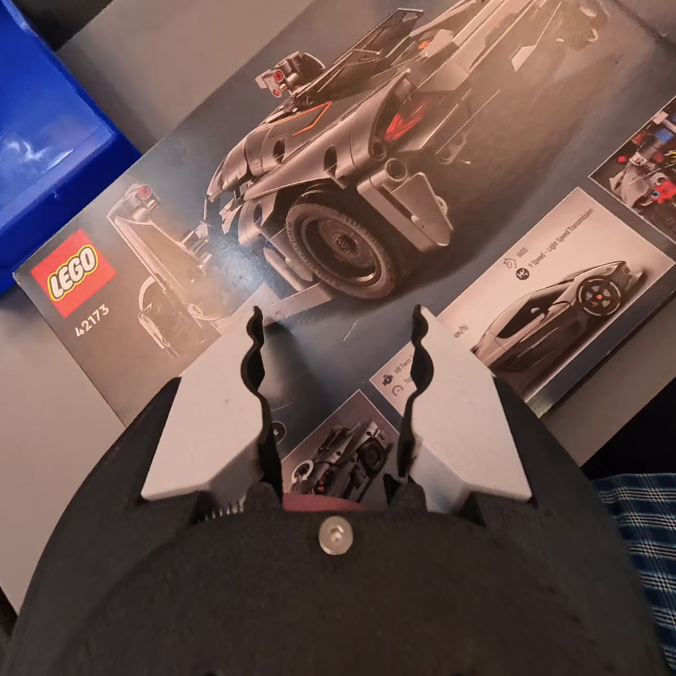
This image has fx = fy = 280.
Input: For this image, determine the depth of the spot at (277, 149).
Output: 17.4 cm
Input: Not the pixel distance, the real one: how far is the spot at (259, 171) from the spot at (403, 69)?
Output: 10.5 cm
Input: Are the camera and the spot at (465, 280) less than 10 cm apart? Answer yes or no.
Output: no
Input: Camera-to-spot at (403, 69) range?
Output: 16.9 cm
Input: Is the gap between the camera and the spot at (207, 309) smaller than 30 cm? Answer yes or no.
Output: yes
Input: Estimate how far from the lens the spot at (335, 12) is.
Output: 17.3 cm
